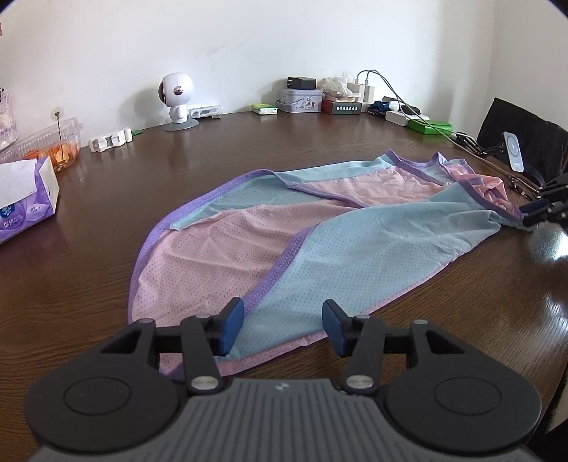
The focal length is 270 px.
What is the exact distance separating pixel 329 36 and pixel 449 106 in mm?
711

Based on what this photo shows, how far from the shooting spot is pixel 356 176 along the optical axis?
33.6 centimetres

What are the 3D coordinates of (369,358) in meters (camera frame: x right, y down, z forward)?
(0.025, 0.035, 0.071)

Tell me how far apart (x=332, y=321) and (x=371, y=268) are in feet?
0.32

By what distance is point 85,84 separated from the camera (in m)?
0.43

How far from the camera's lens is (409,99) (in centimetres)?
85.0

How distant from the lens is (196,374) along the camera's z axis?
0.206 feet

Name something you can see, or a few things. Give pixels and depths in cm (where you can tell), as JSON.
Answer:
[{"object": "dark wooden table", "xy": [89, 277], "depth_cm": 19.0}, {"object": "plastic food box", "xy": [53, 142]}, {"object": "phone stand", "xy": [515, 153]}, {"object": "tissue pack", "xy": [25, 199]}]

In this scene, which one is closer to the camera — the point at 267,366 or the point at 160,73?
the point at 267,366

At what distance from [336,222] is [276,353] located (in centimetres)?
12.5

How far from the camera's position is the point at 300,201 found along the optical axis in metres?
0.28

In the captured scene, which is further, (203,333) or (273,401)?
(203,333)

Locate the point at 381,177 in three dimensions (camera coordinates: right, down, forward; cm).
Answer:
(13.0, -8.5, 33.7)

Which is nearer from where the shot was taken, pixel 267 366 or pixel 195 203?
pixel 267 366

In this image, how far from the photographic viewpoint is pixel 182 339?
82 mm

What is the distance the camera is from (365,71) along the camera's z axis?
70.1 centimetres

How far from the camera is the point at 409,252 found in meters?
0.22

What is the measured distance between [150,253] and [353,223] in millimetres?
179
